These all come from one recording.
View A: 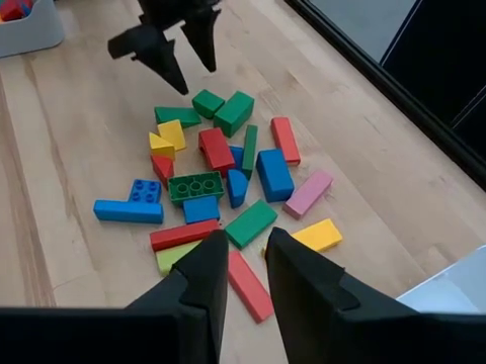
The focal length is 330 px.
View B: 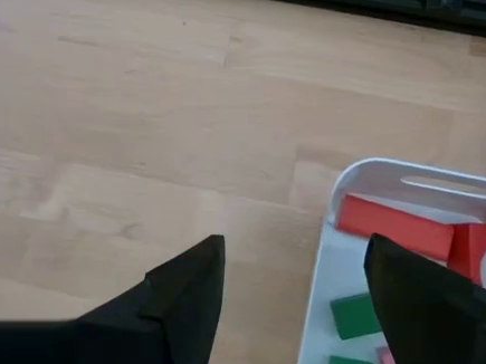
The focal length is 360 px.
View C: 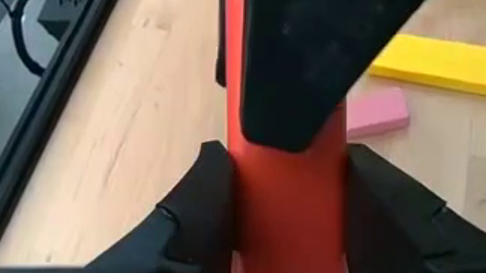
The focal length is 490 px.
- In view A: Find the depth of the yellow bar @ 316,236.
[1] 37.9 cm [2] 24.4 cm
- 1
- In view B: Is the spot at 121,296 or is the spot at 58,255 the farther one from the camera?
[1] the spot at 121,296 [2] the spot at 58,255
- 2
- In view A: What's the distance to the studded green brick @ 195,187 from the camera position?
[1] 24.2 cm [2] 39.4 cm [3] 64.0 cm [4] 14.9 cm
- 2
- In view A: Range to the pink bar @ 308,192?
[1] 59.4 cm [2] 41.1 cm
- 2
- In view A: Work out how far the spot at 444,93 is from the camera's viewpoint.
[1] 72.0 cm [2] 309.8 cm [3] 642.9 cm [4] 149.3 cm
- 4
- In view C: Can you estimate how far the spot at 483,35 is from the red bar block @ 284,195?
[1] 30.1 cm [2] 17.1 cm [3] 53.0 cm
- 1
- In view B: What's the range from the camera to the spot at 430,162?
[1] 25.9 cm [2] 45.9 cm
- 1
